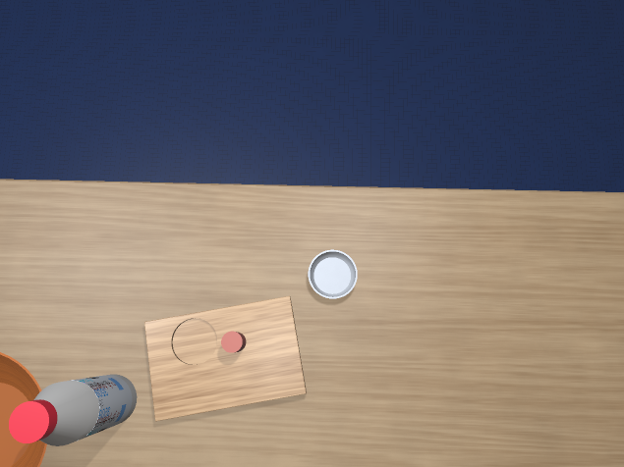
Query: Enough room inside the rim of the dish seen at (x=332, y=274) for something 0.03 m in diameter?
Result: yes
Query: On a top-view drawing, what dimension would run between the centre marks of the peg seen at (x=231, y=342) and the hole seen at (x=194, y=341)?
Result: around 0.04 m
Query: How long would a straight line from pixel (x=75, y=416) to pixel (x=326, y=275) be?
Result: around 0.27 m
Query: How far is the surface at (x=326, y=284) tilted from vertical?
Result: around 90 degrees
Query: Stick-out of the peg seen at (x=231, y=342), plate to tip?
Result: around 0.03 m
